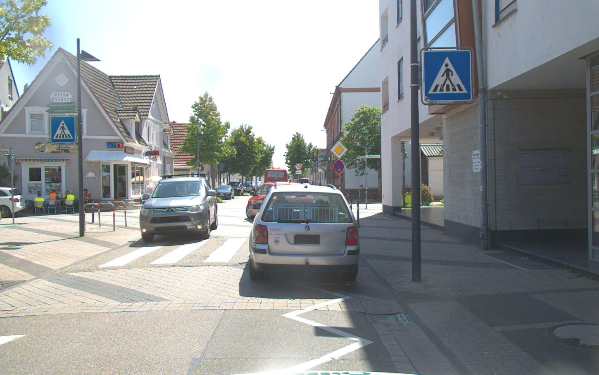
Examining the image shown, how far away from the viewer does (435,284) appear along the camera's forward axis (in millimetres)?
7353

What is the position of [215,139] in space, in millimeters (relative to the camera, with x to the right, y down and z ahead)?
(-7863, -3797, 44390)

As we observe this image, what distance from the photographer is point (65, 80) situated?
30.5 metres

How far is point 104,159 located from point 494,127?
2583 centimetres

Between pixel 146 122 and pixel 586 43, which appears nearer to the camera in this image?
pixel 586 43

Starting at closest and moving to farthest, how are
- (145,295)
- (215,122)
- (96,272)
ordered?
1. (145,295)
2. (96,272)
3. (215,122)

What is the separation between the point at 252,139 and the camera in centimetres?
6901

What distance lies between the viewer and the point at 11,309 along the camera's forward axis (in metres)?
6.62

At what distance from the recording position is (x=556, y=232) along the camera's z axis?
10.5 m

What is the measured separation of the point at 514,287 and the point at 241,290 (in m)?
3.81

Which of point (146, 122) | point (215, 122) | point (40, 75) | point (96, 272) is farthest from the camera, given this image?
point (215, 122)

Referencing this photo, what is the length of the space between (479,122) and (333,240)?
5765 millimetres

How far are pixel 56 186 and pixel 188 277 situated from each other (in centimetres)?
2581

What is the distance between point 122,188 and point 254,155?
3597cm

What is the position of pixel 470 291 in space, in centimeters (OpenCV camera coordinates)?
(225, 138, 683)

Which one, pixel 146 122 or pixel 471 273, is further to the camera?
pixel 146 122

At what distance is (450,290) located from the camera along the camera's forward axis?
6.98 metres

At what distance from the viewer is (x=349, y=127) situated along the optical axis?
38.0 m

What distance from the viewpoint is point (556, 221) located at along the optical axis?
1054cm

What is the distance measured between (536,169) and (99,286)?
8.67m

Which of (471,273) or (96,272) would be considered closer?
(471,273)

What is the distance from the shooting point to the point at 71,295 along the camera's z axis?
285 inches

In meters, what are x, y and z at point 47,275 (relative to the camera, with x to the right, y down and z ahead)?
(-4.59, 1.55, 9.01)
